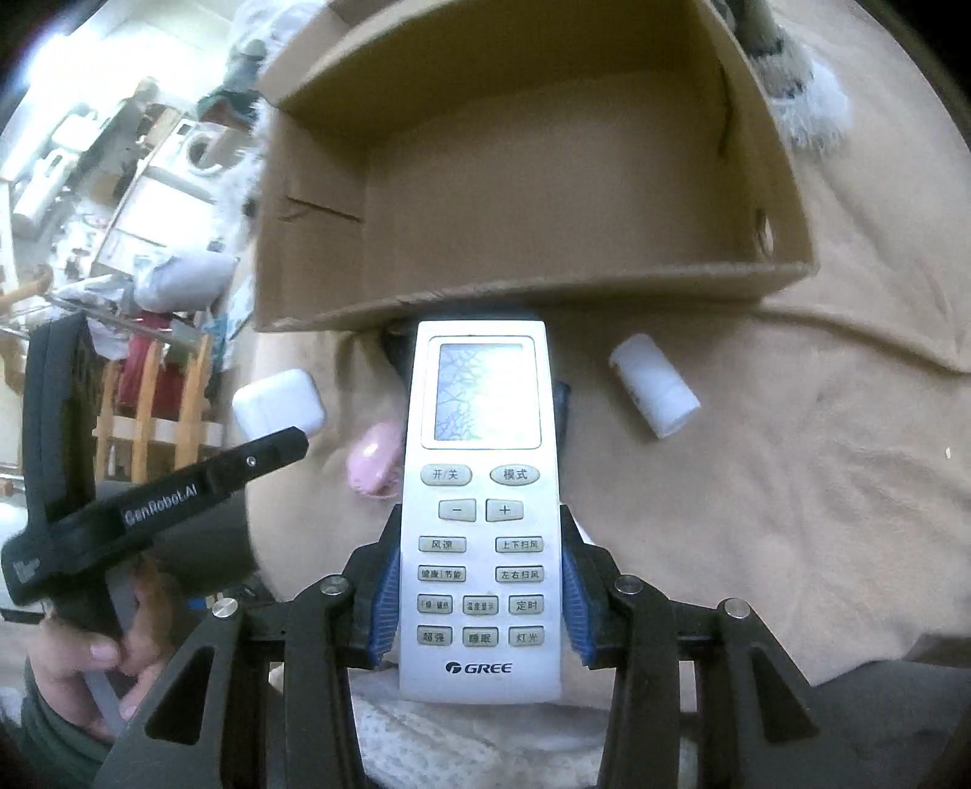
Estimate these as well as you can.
> To centre the small white charger-like block at (277, 405) by extending the frame, which side should I extend, left or right?
left
> Centered and lined up on top of the white Gree air-conditioner remote, would the white cylindrical bottle at (653, 385) extend past both ends of it?
no
> Which one would leave more free room on a small plate if set down on it, the white cylindrical bottle at (653, 385) or the white Gree air-conditioner remote?
the white cylindrical bottle
> To make the white Gree air-conditioner remote bump the small white charger-like block at (277, 405) by a sideways shove, should the shove go rightward or leftward, as the camera sees it?
leftward
> If a spotlight sweeping sideways lit the white Gree air-conditioner remote first and then the white cylindrical bottle at (653, 385), which way was it moving, left or right?
right
> Under the rule 'ignore the white cylindrical bottle at (653, 385) unless it is the farther of it and the white Gree air-conditioner remote from the lens', is the white cylindrical bottle at (653, 385) ignored?
no
